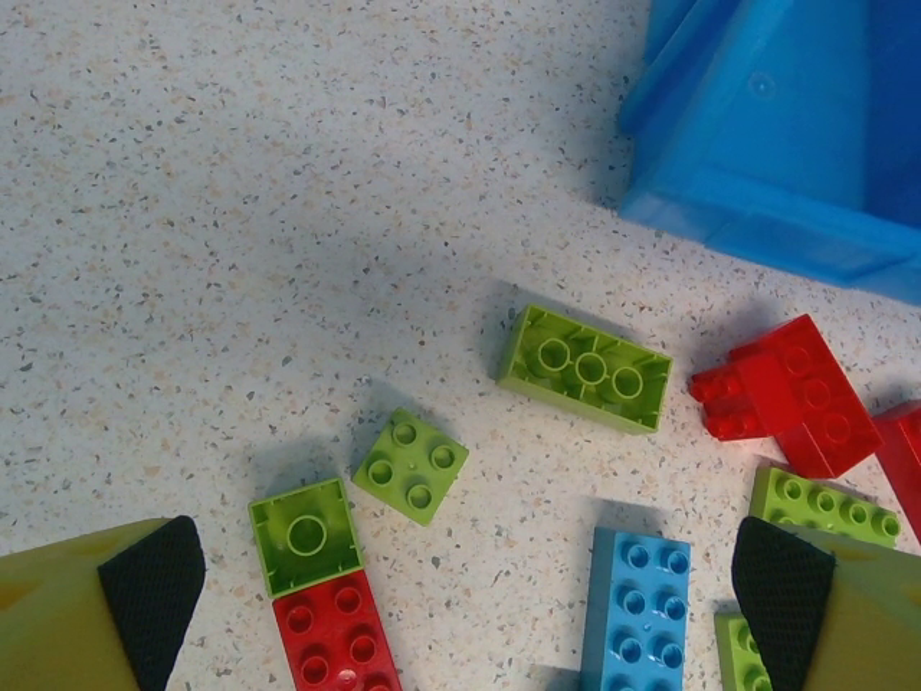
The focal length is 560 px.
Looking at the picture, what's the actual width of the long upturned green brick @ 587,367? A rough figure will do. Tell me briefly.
It's about 35 millimeters across.
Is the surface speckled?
Yes, it is
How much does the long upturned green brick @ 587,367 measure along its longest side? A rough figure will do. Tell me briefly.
Roughly 66 millimeters at its longest.
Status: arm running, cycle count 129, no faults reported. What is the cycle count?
129
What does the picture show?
Green, red and blue toy bricks lie on a pale speckled surface near a blue bin, with gripper fingers at the lower left and right edges.
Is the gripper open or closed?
Open
